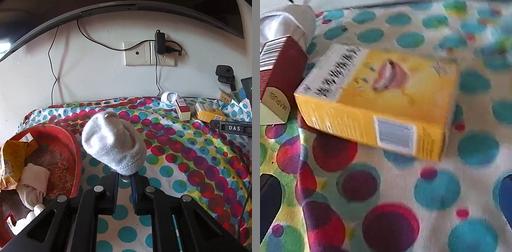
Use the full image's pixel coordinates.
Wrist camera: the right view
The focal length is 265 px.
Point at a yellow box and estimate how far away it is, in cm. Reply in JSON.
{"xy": [382, 101], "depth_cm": 13.5}
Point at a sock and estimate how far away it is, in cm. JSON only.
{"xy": [281, 23], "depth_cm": 20.0}
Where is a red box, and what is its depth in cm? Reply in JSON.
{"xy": [273, 82], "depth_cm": 16.9}
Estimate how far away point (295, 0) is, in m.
0.287
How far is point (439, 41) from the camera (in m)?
0.218
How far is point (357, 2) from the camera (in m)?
0.291
